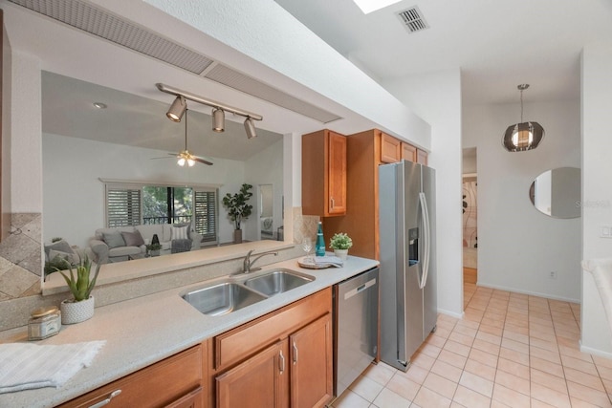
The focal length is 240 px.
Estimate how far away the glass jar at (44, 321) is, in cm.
95.5
